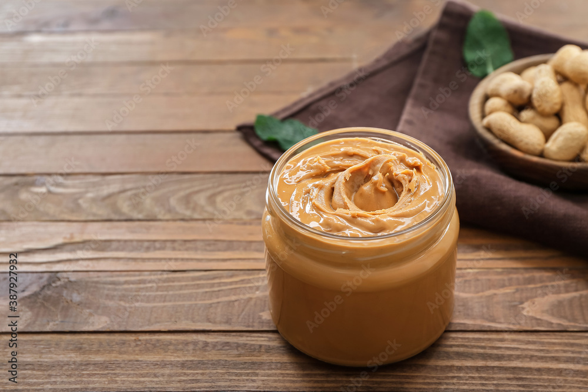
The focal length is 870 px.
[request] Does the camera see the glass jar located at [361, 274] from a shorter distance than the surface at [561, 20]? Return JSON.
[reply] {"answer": true}
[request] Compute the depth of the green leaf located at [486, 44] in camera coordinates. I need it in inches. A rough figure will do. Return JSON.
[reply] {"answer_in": 21}
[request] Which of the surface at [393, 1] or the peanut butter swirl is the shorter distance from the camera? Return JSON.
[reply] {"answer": "peanut butter swirl"}
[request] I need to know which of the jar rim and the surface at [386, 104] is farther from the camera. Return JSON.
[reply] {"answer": "surface at [386, 104]"}
